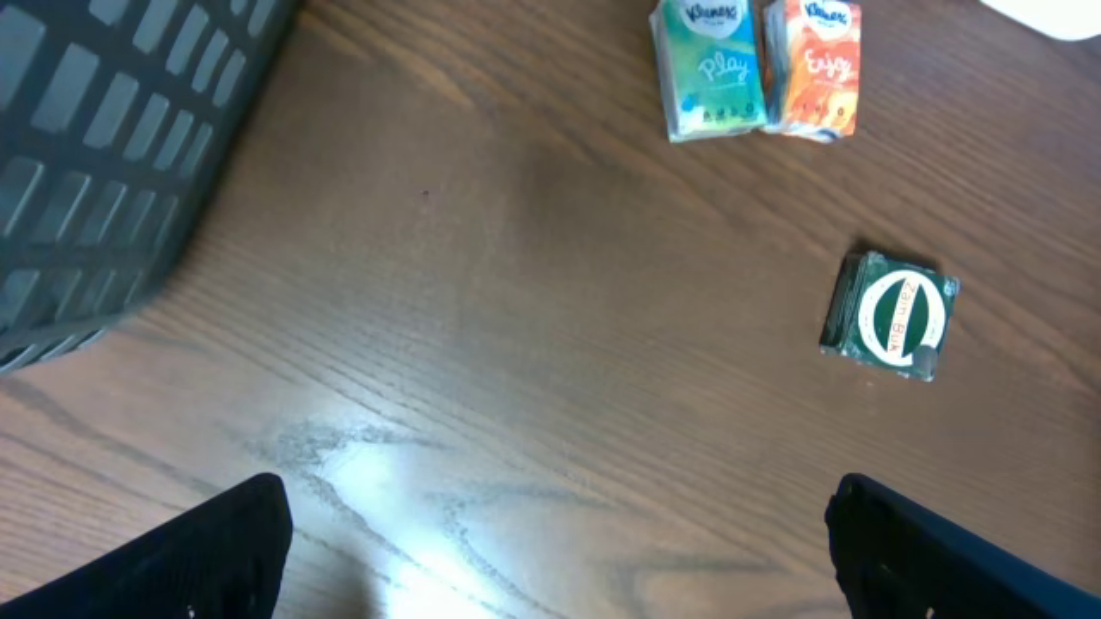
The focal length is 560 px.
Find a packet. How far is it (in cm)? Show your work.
Location: (709, 69)
Opposite edges: (659, 72), (758, 59)
Apparent size = √((758 − 659)² + (72 − 59)²) = 100 px
Real size ≈ 5.4 cm
Distance from the camera = focal length × real size ÷ apparent size = 560 × 5.4 ÷ 100 = 30.2 cm
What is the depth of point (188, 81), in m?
0.22
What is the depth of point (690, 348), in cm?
33.5
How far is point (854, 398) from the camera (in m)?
0.35
